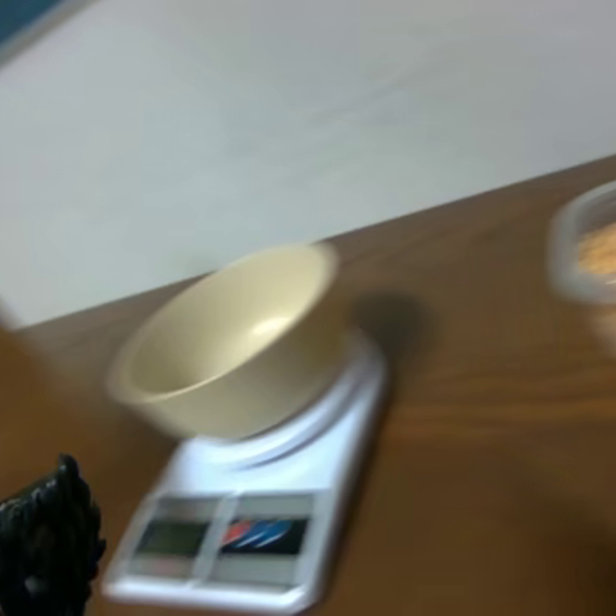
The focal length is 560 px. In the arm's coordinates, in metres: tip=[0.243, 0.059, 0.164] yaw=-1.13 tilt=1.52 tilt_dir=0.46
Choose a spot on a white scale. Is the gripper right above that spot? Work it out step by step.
White scale: at (228, 541)
Spot straight below the gripper: below the picture
Error right in the picture ≈ -0.151 m
Error up in the picture ≈ 0.156 m
Picture right, in the arm's axes = (cos(yaw), sin(yaw)) = (cos(-1.13), sin(-1.13)) = (0.427, -0.904)
Picture up, in the arm's axes = (-sin(yaw), cos(yaw)) = (0.904, 0.427)
Move = error right · picture right + error up · picture up = -0.151 · (0.427, -0.904) + 0.156 · (0.904, 0.427) = (0.077, 0.203) m
New position = tip + move = (0.243, 0.059) + (0.077, 0.203) = (0.320, 0.262) m
Distance to move = √(0.077² + 0.203²) = 0.217 m
Lined up (within 0.02 m)? 0.217 ≥ 0.02, so no
